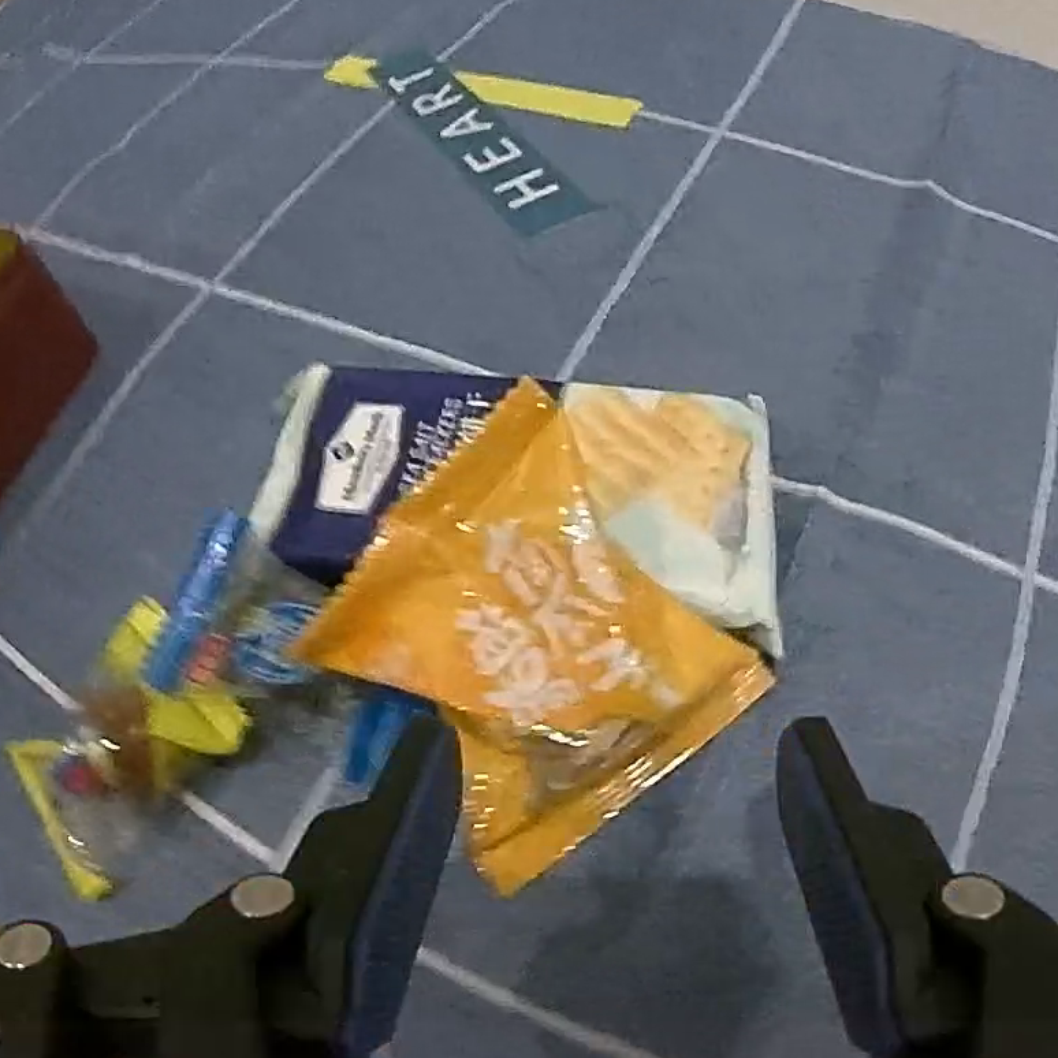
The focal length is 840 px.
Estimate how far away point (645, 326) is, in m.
0.218
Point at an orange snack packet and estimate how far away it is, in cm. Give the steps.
Location: (490, 600)
Opposite edges: (400, 502), (648, 786)
Size in pixels = √((648 - 400)² + (786 - 502)²) = 377 px
Actual size ≈ 7.2 cm
Depth = focal length · actual size / size in pixels = 840 · 7.2 / 377 = 16.0 cm
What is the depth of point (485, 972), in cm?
14.0
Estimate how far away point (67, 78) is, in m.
0.344
